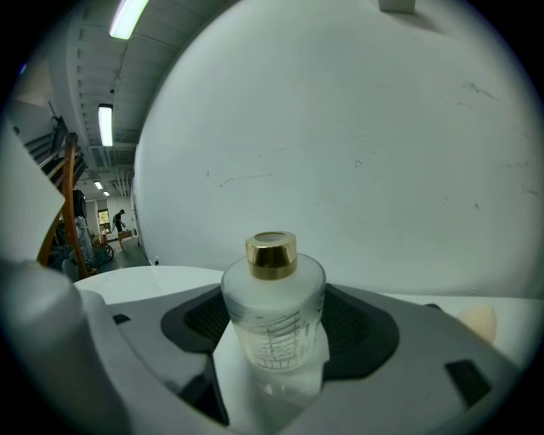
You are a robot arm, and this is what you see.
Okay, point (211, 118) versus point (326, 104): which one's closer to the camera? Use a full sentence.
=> Looking at point (211, 118) and point (326, 104), what sits nearer the lens is point (326, 104).
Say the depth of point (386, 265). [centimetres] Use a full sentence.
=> From the viewpoint of this photo, point (386, 265) is 13.8 cm away.
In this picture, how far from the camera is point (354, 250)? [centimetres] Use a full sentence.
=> The estimated depth of point (354, 250) from the camera is 16.1 cm.
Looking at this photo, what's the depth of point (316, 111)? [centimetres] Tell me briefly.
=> By my estimate, point (316, 111) is 15.1 cm from the camera.
